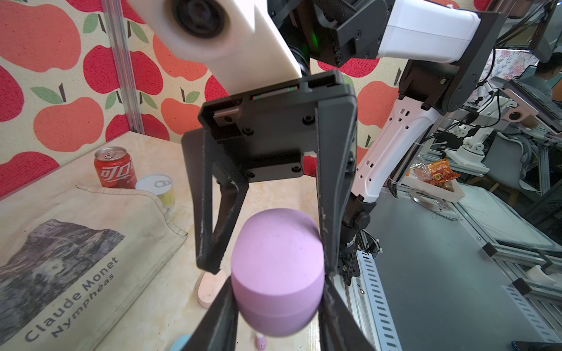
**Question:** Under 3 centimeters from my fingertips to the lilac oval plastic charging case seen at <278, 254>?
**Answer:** yes

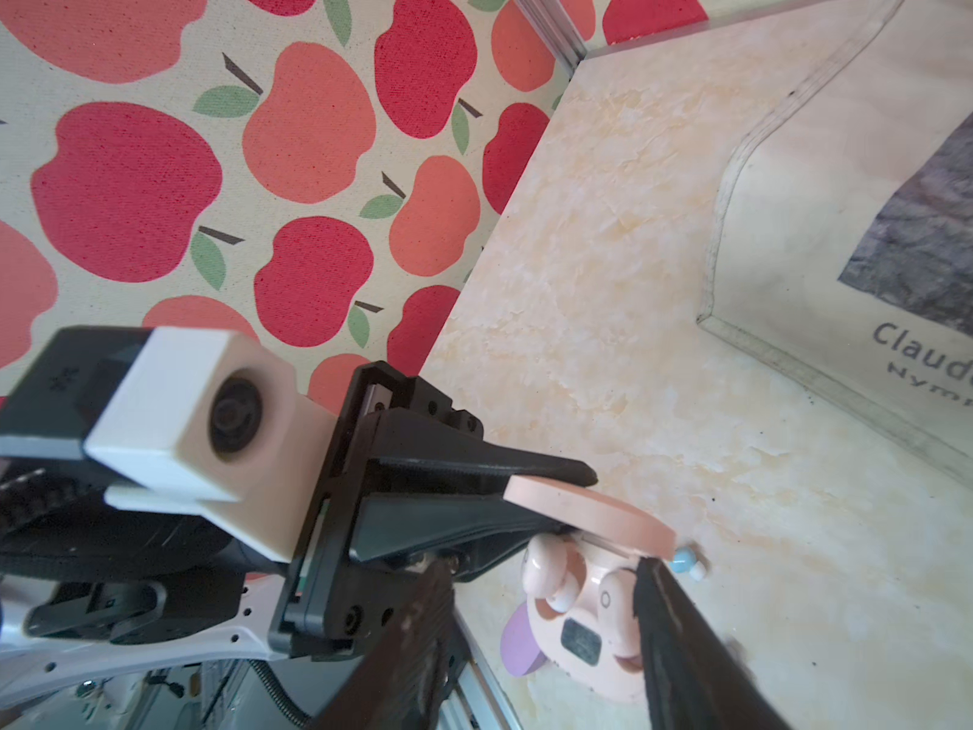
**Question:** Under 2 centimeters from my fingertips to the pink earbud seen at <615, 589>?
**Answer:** no

